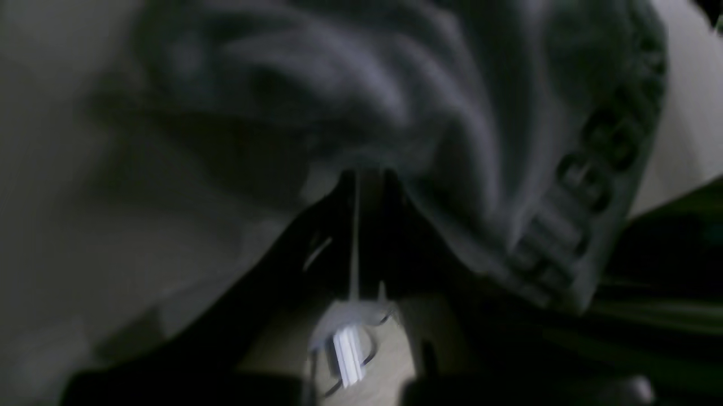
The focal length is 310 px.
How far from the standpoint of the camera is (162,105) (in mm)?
121

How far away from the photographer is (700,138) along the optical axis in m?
0.276

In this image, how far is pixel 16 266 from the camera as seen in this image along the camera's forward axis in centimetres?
10.1

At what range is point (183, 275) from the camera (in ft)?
0.394

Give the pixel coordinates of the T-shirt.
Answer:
(351,90)

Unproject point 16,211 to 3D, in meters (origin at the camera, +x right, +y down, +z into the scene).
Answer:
(-0.119, 0.002, 0.102)

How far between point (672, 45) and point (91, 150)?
407 millimetres

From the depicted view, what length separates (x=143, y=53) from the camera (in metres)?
0.119

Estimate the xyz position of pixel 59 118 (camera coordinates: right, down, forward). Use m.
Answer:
(-0.110, -0.031, 0.107)

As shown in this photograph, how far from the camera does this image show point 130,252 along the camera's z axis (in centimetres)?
11.4

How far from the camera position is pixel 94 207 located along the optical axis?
0.111 meters

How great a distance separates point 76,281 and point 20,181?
3.9cm

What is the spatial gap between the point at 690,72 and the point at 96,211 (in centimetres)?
44.0

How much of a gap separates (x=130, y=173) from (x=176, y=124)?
2.5 cm

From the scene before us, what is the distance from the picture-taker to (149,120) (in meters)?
0.119
